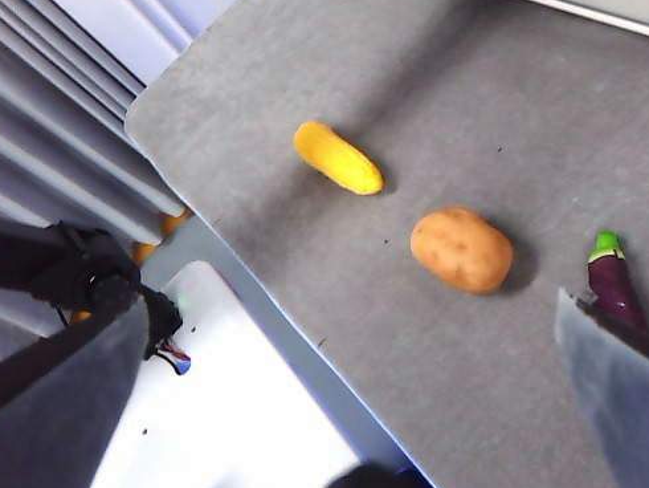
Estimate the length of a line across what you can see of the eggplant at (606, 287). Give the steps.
Real size ≈ 2.8 cm
Endpoints: (594, 292), (630, 279)
Size in pixels = √((630 − 594)² + (292 − 279)²) = 38 px
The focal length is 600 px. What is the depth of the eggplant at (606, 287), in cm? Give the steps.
Depth = focal length × real size / size in pixels = 600 × 2.8 / 38 = 44.2 cm
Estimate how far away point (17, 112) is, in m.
1.47
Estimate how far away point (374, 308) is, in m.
0.54
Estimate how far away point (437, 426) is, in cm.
8.5
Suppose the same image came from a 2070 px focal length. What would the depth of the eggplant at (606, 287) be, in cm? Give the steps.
Depth = focal length × real size / size in pixels = 2070 × 2.8 / 38 = 152.5 cm
